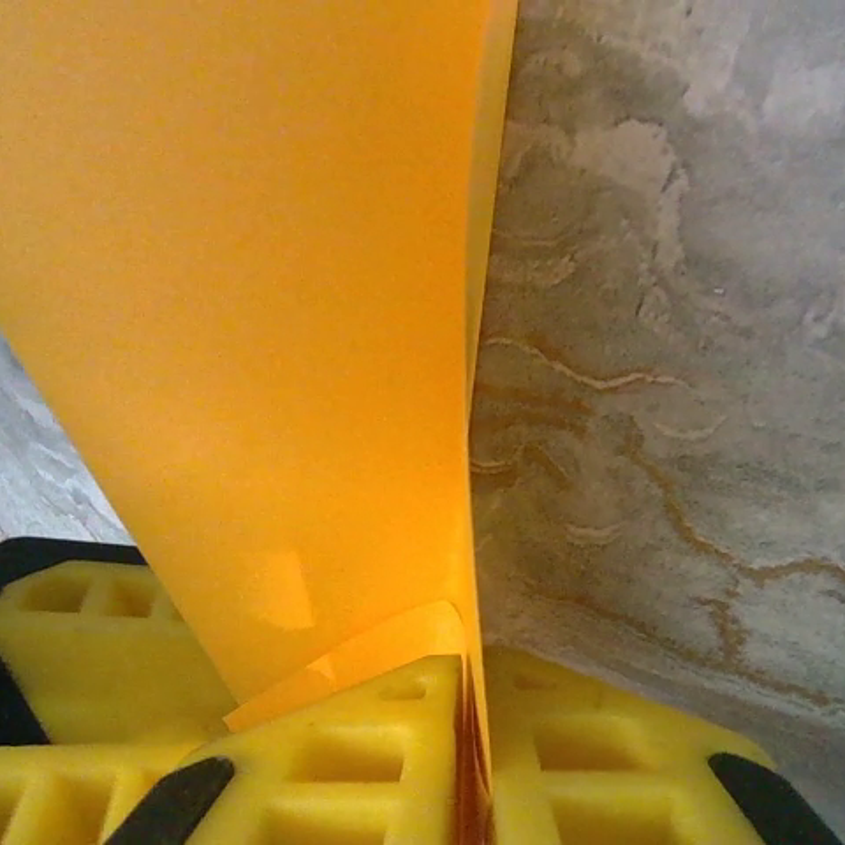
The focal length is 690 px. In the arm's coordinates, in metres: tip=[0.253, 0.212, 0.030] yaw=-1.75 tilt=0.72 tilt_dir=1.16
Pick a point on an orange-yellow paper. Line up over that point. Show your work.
Orange-yellow paper: pixel (212, 210)
Going straight down, the gripper lands at: (540, 629)
Error right in the image ≈ -0.038 m
Error up in the image ≈ 0.062 m
Image right, in the arm's axes = (cos(yaw), sin(yaw)) = (cos(-1.75), sin(-1.75)) = (-0.178, -0.984)
Image up, in the arm's axes = (-sin(yaw), cos(yaw)) = (0.984, -0.178)
Move = error right × image right + error up × image up = -0.038 × (-0.178, -0.984) + 0.062 × (0.984, -0.178) = (0.068, 0.026) m
Target = tip + move = (0.253, 0.212) + (0.068, 0.026) = (0.321, 0.238) m
Distance to move = √(0.068² + 0.026²) = 0.073 m
Lined up already (within 0.02 m)? 0.073 ≥ 0.02, so no
